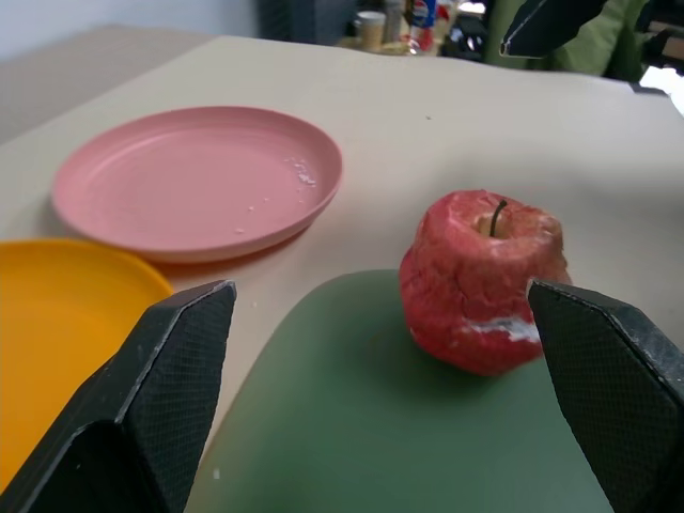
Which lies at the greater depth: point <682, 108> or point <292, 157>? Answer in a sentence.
Comparing how far point <682, 108> and point <292, 157> are from the camera, the farther is point <682, 108>.

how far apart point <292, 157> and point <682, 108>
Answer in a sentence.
From point <292, 157> to point <682, 108> it is 435 millimeters.

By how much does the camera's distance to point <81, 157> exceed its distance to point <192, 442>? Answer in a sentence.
Depth-wise, point <81, 157> exceeds point <192, 442> by 232 millimeters.

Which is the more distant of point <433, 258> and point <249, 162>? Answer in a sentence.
Of the two, point <433, 258> and point <249, 162>, the farther is point <249, 162>.

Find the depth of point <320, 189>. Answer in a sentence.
The camera sees point <320, 189> at a depth of 306 millimeters.

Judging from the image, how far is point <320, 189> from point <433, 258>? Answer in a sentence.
Measured in 3D, the distance from point <320, 189> to point <433, 258> is 157 millimeters.

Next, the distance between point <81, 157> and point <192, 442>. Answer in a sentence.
The actual distance between point <81, 157> and point <192, 442> is close to 304 millimeters.

